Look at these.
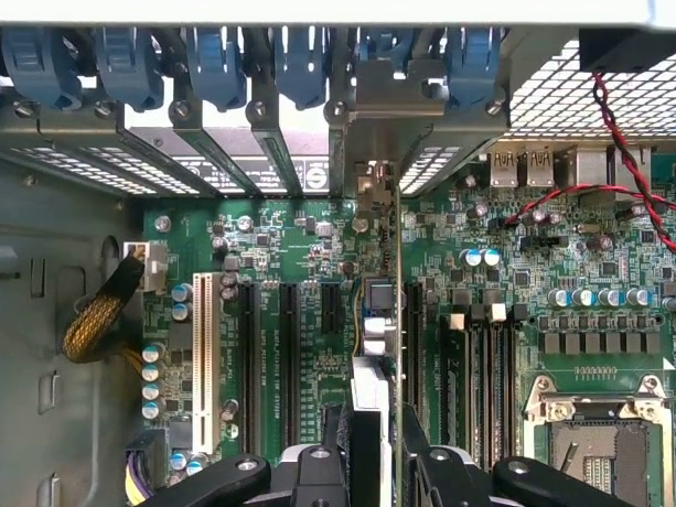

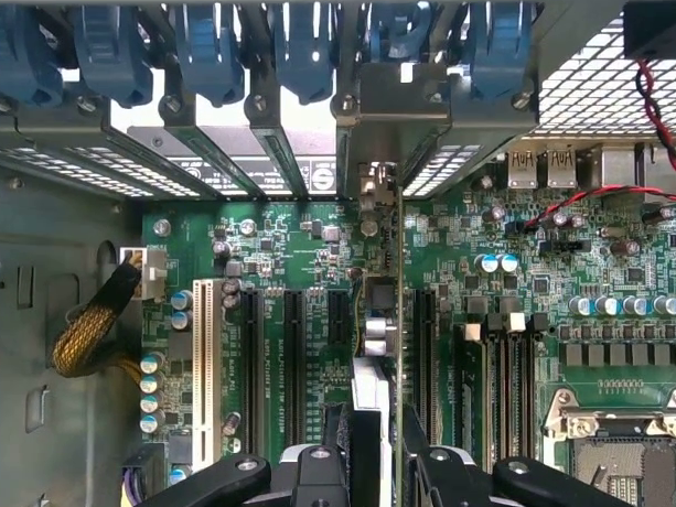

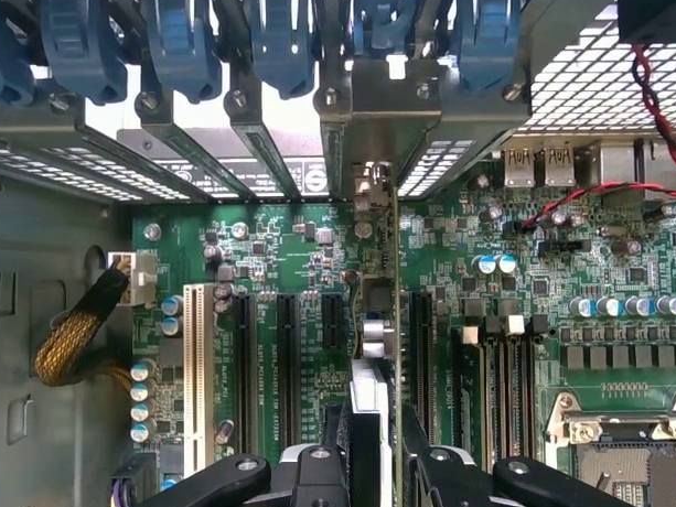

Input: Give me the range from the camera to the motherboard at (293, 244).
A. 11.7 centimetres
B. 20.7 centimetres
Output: B
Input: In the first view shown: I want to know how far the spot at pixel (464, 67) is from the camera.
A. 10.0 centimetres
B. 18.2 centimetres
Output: A
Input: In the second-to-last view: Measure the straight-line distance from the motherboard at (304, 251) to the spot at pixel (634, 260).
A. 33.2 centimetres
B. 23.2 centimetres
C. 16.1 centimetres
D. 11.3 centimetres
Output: C
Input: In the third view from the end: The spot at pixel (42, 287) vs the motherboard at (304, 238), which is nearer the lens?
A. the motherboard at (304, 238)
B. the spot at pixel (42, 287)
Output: B
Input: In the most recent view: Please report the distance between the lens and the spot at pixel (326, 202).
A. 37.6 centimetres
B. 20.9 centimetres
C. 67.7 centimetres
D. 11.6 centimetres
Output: B
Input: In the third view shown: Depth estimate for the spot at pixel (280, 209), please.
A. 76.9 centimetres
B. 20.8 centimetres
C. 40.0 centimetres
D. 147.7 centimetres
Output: B
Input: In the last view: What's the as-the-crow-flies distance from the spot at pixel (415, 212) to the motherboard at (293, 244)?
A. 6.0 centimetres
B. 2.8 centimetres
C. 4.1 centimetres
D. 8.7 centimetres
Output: A
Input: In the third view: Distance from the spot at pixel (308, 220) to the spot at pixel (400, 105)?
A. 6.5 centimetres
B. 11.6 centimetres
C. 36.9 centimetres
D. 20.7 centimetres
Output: B
